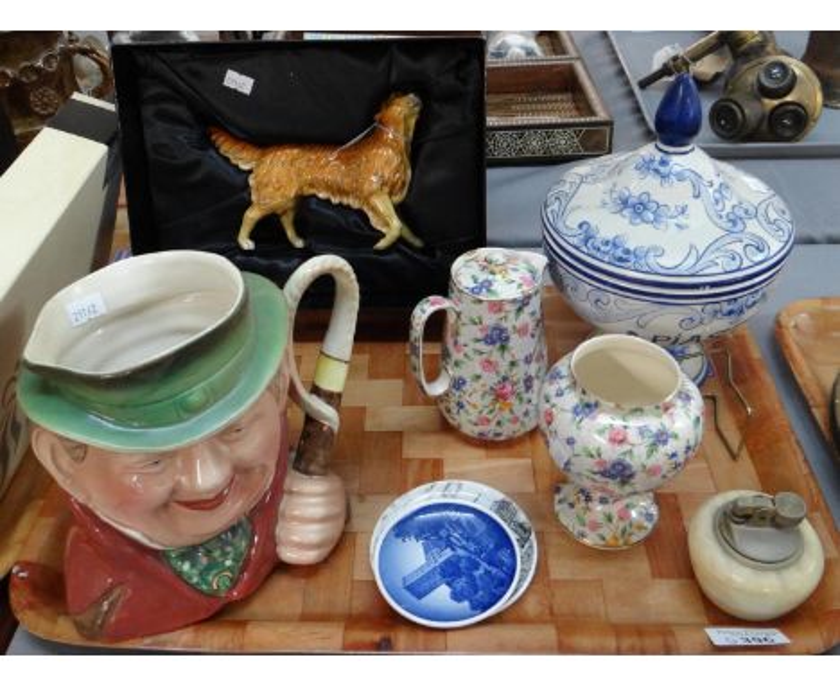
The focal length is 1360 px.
The estimated length of the chintz floral jug seen at (487, 343) is 123 mm.
To grasp the chintz floral jug seen at (487, 343), the gripper must open about 88 mm.
The chintz floral jug seen at (487, 343) sits 878 mm from the camera.
The physical width of the floral pedestal vase comes out to 93 mm.
Measured from the camera, the farther of the blue and white lidded bowl seen at (665, 236) and the toby character jug seen at (182, 435) is the blue and white lidded bowl.
